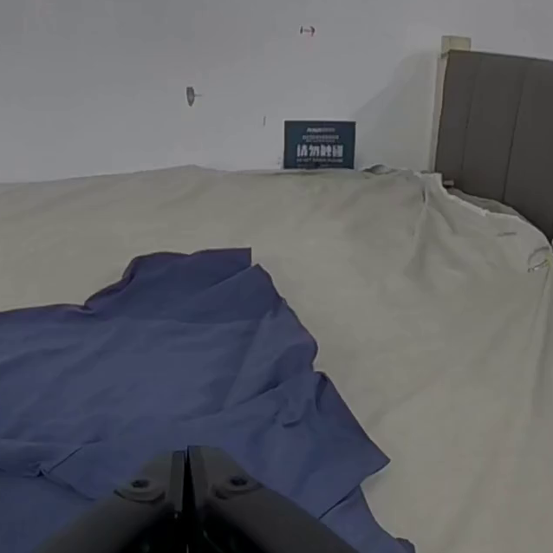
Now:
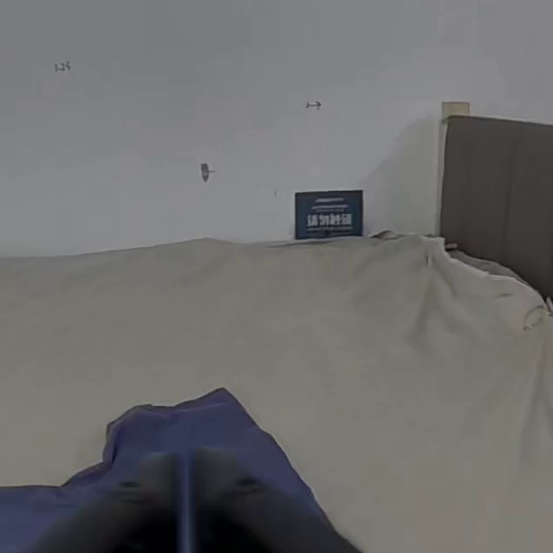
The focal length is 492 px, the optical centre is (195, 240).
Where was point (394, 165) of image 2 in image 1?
[389, 97]
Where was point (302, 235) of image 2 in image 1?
[291, 165]
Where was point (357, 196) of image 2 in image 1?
[349, 127]
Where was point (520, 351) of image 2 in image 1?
[525, 293]
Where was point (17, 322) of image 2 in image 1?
out of view
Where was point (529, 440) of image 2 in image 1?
[540, 387]
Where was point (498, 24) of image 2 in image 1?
out of view
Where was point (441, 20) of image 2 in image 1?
out of view
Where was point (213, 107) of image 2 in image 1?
[202, 29]
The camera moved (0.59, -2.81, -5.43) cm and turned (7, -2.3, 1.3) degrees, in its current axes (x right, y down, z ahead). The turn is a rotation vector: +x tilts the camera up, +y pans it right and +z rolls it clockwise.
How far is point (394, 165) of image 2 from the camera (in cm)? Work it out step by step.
In image 1: (389, 97)
Lens distortion: too large to triangulate
Depth ≈ 118.7 cm
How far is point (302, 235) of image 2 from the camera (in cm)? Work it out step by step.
In image 1: (291, 165)
Lens distortion: small
Without the rotation = (291, 165) rotated by (-7, 2.3, -1.3) degrees = (309, 223)
Disparity in y = 223 − 235 = -12 px
Pixels from centre = 223 − 240 = -17 px
Depth = (focal length × move down − pixels from centre × move ahead) ÷ disparity = (492 × (-2.81) − (-17) × (-5.43)) ÷ (-12) = (-1382.52 − 92.31) ÷ (-12) = -1474.83 ÷ (-12) = 122.9 cm
